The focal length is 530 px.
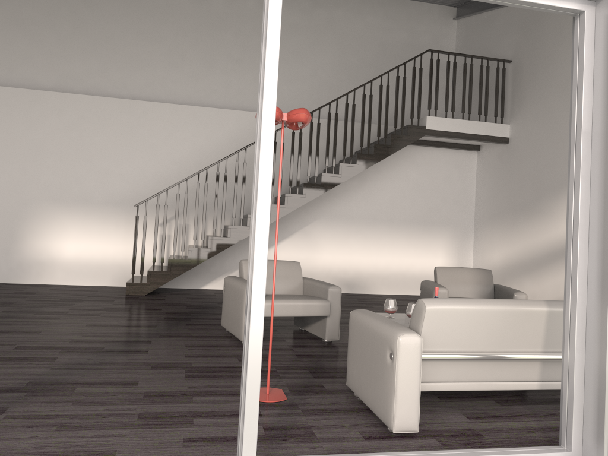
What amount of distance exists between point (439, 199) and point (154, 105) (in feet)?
17.1

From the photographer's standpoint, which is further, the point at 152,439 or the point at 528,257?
the point at 528,257

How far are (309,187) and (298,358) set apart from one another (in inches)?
161

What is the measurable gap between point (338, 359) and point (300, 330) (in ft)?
4.00

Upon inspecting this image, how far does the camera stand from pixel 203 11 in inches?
385

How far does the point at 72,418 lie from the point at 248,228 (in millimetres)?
5167

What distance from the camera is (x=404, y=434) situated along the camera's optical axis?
276cm

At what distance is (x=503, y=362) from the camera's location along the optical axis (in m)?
2.93

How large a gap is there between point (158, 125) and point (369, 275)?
4.37 m

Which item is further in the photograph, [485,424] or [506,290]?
[506,290]

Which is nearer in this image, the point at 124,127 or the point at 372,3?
the point at 124,127

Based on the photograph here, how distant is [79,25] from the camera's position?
9.29 meters

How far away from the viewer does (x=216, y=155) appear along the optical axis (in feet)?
28.7

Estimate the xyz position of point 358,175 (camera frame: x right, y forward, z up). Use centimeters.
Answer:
(97, 926, 57)

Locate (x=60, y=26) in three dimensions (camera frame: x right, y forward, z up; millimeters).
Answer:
(-4263, 9225, 3177)

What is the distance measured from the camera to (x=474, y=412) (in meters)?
3.16

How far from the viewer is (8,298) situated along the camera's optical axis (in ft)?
21.3

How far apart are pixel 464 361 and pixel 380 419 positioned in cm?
57

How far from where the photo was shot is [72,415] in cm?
277

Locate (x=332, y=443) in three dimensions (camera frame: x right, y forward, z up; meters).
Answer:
(0.14, 2.58, -1.16)

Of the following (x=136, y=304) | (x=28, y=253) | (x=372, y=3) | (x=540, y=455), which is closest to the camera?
(x=540, y=455)

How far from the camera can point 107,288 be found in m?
8.05

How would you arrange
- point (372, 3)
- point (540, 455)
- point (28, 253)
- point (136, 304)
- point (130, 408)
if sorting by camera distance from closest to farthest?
point (540, 455) → point (130, 408) → point (136, 304) → point (28, 253) → point (372, 3)
